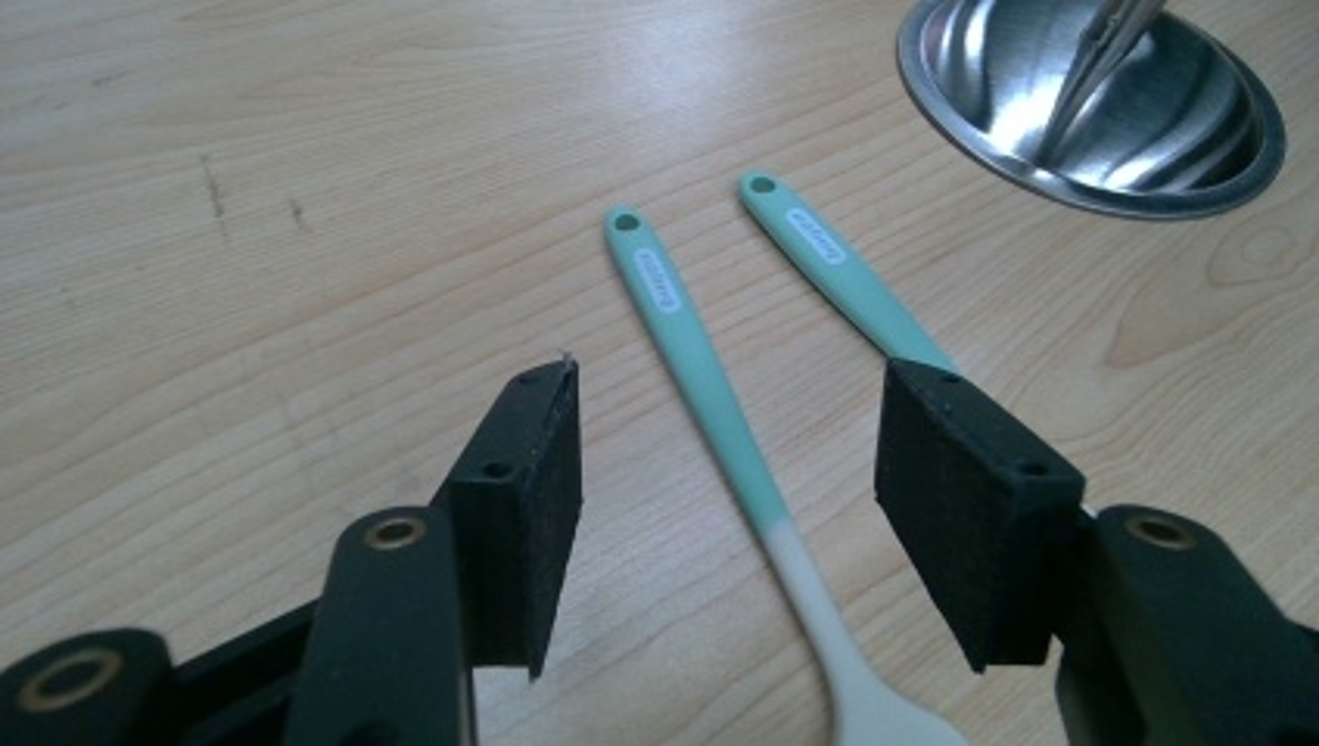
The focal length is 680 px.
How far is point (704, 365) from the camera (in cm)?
18.0
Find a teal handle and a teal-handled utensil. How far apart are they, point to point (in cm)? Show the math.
Teal handle: at (807, 240), depth: about 20.4 cm
Teal-handled utensil: at (875, 716), depth: about 14.1 cm
Offset in the image plane: about 11.2 cm
Depth offset = 20.4 - 14.1 = 6.3 cm
Distance = sqrt(offset in the image plane^2 + depth offset^2) = sqrt(11.2^2 + 6.3^2) = 12.9 cm
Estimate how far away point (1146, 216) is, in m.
0.228
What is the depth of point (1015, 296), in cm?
20.8
